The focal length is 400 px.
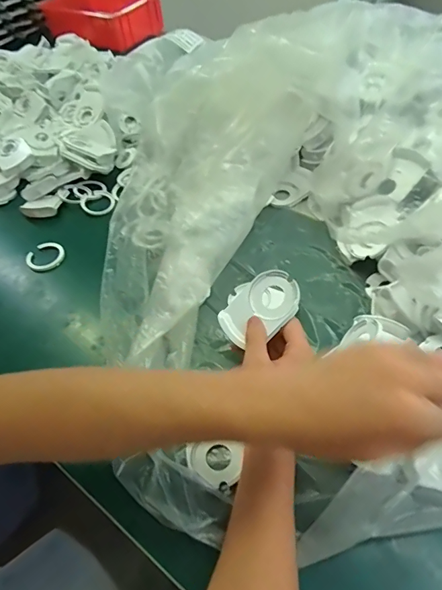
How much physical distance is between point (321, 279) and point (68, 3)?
4.313 feet

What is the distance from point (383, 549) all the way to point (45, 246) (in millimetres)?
538

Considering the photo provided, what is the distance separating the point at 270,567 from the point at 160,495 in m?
0.108

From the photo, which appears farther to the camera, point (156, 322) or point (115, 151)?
point (115, 151)

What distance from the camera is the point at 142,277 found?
1.687ft

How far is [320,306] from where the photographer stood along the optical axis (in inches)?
19.18

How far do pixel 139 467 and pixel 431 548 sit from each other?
0.833ft

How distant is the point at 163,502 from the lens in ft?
1.128

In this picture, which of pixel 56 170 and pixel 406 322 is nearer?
pixel 406 322

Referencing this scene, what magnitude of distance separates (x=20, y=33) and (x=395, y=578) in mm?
1560

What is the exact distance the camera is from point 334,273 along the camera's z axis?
52.0 centimetres

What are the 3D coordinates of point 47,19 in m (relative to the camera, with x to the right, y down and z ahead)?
(-0.544, -0.863, 1.265)

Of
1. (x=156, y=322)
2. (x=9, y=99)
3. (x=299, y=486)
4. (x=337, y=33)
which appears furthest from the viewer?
(x=9, y=99)

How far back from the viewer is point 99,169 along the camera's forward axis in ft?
2.223

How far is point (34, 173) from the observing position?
0.679 meters

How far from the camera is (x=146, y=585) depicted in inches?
16.42

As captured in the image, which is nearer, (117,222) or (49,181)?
(117,222)

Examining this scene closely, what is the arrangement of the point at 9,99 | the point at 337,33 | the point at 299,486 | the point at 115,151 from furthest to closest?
the point at 9,99 → the point at 115,151 → the point at 337,33 → the point at 299,486

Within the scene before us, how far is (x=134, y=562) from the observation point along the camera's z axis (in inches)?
17.33

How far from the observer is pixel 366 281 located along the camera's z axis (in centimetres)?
50.4

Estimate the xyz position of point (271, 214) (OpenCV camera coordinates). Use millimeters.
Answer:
(75, -122, 607)

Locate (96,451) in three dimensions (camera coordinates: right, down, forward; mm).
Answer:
(-93, 116, 301)

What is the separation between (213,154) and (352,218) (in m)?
0.203
